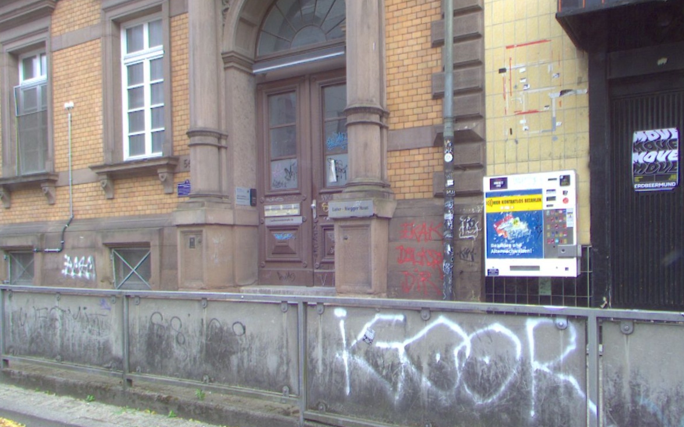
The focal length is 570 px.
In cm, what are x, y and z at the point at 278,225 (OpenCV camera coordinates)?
(-95, 18, 864)

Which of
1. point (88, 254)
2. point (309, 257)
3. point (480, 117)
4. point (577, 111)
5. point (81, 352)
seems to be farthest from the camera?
point (88, 254)

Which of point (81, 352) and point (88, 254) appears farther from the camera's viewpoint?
point (88, 254)

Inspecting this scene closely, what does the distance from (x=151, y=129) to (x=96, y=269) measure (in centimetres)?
244

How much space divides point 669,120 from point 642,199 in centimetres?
79

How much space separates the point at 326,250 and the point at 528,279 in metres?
3.16

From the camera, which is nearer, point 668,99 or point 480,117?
point 668,99

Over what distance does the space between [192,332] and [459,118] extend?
12.4 feet

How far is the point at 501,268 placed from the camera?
592cm

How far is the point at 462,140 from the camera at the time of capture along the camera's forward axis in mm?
6658

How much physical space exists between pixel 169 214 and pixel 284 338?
17.5ft

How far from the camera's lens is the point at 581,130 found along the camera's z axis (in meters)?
6.03

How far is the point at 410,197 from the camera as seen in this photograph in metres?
7.00

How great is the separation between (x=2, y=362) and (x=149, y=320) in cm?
242

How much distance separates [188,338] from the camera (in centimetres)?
489

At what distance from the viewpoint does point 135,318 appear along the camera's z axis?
17.3 ft

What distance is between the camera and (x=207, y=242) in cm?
802

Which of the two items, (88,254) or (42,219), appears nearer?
(88,254)

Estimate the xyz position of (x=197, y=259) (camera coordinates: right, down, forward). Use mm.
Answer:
(-2036, 630, 8100)

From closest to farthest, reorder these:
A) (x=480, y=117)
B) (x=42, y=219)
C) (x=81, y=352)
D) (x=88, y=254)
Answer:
(x=81, y=352) → (x=480, y=117) → (x=88, y=254) → (x=42, y=219)

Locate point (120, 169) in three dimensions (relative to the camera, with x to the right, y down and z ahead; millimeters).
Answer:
(-3634, -672, 9562)

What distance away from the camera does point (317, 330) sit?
13.6 ft

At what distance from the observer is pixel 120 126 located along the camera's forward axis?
32.7ft
